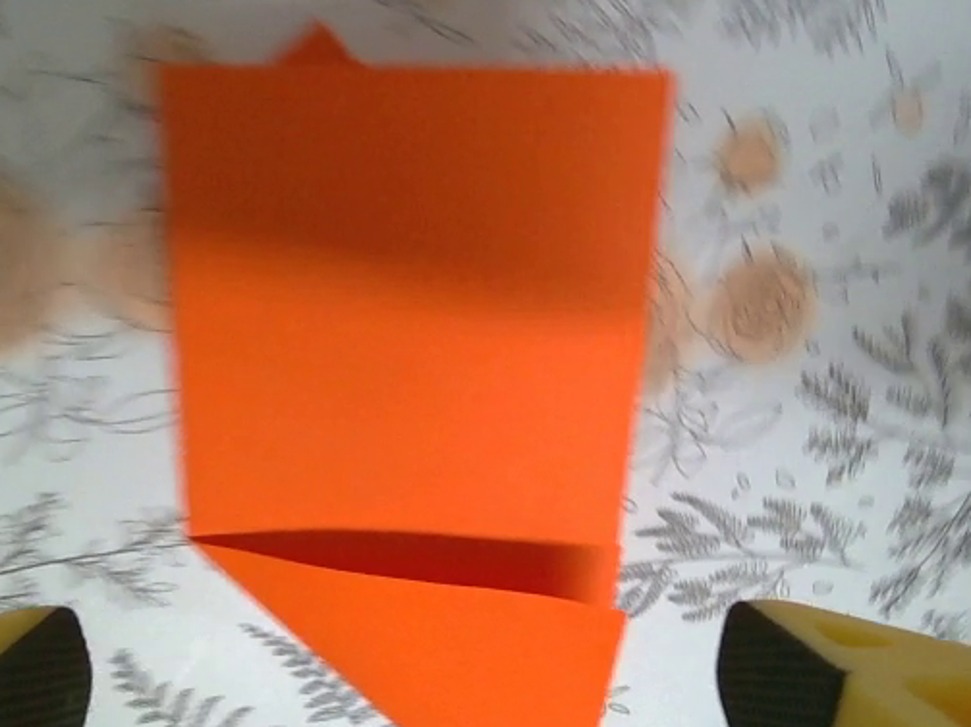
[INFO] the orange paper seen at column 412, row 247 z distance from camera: 6 in
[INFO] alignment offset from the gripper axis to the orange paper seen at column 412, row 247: right by 0 in, then up by 1 in
